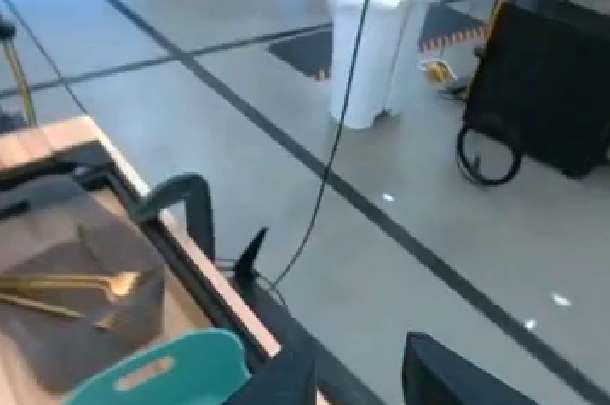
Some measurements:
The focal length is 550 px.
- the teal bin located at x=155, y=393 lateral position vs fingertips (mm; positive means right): -137
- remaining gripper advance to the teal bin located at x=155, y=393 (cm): 28.0
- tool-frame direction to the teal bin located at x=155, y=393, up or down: down
